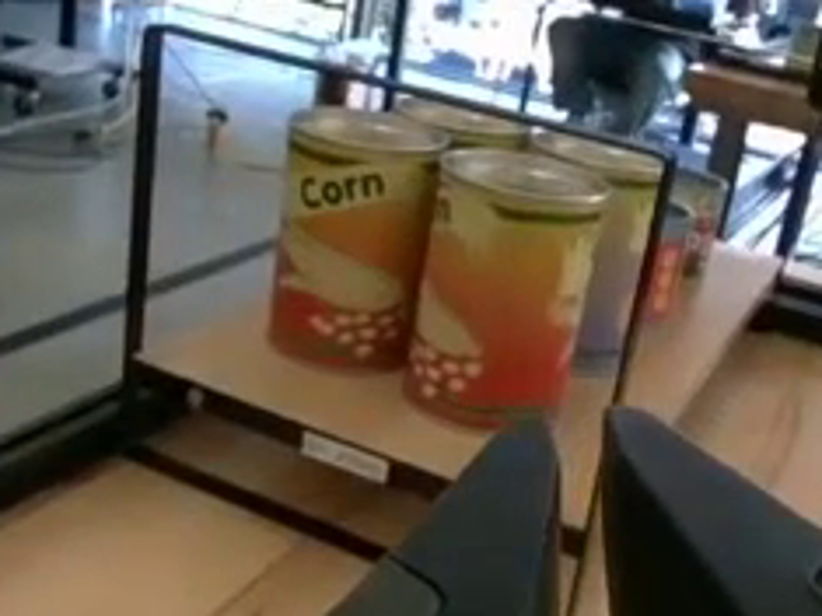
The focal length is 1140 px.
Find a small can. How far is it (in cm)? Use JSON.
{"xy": [362, 152], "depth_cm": 44.8}
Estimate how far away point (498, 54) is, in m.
3.875
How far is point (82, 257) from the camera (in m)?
2.795
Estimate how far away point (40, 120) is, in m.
3.567
